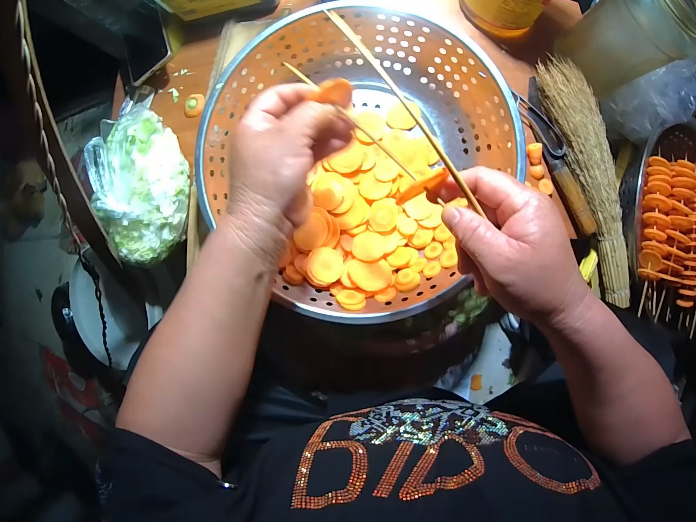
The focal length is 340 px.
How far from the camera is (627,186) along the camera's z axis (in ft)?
1.118

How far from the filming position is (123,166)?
34.5cm

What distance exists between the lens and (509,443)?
0.199m

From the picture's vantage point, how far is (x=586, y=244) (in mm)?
403

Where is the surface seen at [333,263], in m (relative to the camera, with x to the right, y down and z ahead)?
(-0.016, 0.003, 0.364)

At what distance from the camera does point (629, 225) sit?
336 millimetres

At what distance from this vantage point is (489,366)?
2.271 feet

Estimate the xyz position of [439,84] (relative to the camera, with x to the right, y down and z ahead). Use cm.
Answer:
(10.7, -21.1, 34.8)

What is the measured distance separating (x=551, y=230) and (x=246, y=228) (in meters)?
0.194

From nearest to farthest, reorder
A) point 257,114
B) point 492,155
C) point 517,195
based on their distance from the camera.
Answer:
point 517,195, point 257,114, point 492,155

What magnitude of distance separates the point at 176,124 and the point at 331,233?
0.297m

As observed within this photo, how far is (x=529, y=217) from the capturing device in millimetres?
180

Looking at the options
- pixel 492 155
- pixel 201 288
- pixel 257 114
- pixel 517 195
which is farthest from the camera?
pixel 492 155

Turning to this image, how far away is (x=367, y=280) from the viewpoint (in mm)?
359

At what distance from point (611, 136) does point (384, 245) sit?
0.461 metres

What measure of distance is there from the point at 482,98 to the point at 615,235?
25.5 cm

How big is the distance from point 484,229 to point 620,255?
1.044 ft

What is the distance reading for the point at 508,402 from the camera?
0.378 meters

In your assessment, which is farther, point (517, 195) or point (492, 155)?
point (492, 155)

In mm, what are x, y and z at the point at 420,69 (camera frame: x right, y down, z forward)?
(83, -227, 343)

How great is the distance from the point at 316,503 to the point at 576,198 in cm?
42.9

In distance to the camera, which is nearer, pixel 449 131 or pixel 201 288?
pixel 201 288
